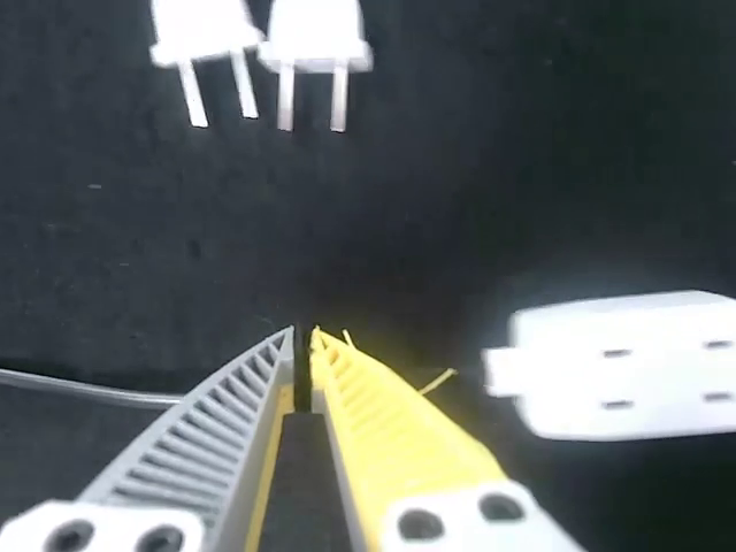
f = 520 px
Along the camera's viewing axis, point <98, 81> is 0.13 metres out.
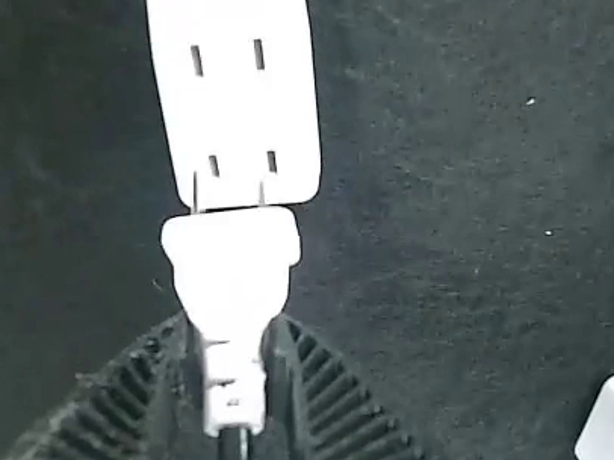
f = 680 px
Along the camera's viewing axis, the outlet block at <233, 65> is 0.13 metres out.
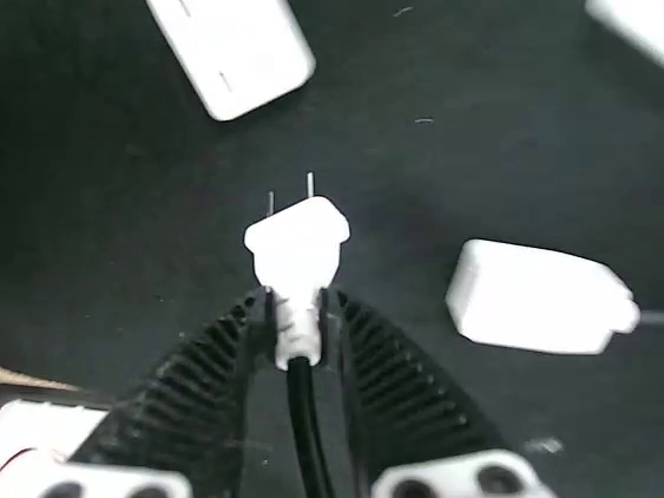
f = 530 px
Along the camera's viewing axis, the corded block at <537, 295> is 0.18 metres out.
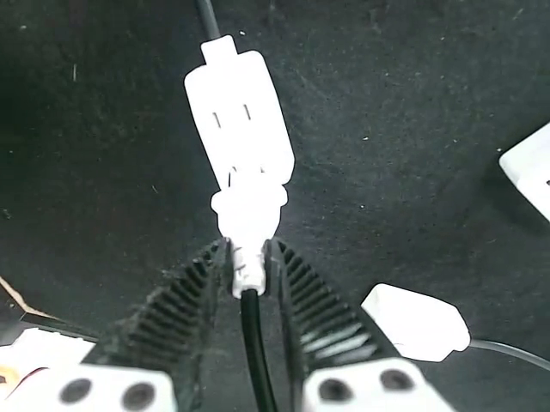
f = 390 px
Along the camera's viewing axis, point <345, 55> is 0.15 metres out.
